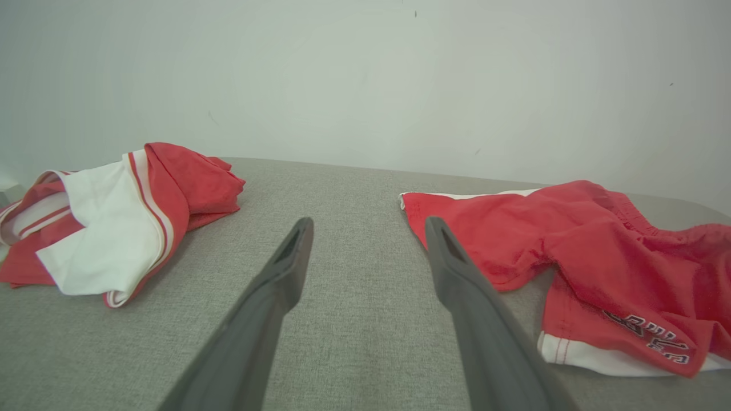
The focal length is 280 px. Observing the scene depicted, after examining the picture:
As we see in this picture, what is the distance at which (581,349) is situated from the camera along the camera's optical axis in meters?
0.190

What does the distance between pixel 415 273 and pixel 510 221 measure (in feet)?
0.520

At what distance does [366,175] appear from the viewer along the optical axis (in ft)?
1.426

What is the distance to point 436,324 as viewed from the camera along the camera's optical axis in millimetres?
213

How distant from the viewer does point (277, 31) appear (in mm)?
517

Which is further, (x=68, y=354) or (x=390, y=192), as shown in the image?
(x=390, y=192)

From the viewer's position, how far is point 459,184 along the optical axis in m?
0.435

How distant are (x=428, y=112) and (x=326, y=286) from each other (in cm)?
48.2

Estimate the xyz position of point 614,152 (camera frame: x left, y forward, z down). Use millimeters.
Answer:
(-578, 619, -152)

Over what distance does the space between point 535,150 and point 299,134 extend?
537mm

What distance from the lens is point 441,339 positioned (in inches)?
8.05

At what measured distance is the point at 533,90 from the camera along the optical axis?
1.839 feet

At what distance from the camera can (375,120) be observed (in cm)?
59.7

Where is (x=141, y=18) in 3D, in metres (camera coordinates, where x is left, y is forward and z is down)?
(0.434, 0.502, -0.385)

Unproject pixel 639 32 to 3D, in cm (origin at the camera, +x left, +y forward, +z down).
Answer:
(-53.7, 50.2, -36.3)

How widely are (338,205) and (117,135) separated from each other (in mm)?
632

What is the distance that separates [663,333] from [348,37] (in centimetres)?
59.9

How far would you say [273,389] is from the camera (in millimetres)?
169

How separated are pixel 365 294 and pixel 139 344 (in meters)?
0.167

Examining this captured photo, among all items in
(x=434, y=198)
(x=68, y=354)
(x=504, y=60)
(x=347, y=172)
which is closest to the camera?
(x=68, y=354)

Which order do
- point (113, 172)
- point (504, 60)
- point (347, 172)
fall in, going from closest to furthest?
point (113, 172)
point (347, 172)
point (504, 60)

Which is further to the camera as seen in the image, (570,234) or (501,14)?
(501,14)
